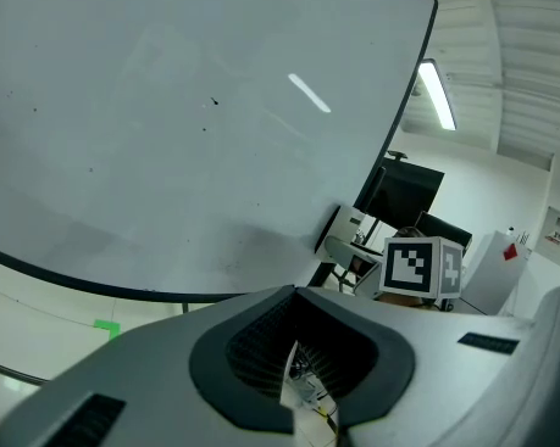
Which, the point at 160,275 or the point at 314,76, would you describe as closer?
the point at 314,76

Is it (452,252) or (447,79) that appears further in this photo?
(447,79)

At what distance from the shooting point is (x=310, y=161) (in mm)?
253

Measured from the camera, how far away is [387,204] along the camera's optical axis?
70.83 inches

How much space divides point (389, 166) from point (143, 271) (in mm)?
2246

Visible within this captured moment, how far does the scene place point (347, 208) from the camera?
1.039ft

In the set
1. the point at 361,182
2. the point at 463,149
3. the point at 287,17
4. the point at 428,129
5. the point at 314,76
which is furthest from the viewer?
the point at 428,129

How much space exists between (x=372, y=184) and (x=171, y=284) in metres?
0.399

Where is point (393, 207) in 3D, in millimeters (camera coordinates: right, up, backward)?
(1197, 135, -1743)

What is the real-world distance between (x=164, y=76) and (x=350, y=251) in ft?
1.031

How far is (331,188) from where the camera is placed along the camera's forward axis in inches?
11.91

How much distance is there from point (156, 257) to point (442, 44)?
2599mm

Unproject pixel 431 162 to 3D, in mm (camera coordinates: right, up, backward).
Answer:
(2508, 925, -2364)

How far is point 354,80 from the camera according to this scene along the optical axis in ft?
0.703

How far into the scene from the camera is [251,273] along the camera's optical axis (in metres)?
0.310

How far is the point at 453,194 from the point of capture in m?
2.028

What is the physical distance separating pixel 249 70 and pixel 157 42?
9.6 cm

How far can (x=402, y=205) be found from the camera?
167.6cm

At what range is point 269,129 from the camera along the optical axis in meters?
0.199

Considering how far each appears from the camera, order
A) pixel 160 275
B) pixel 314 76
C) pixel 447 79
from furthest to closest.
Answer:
pixel 447 79, pixel 160 275, pixel 314 76

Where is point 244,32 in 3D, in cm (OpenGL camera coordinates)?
(-4.2, 19.1, -12.6)

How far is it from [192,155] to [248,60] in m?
0.117

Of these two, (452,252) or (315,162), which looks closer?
(452,252)
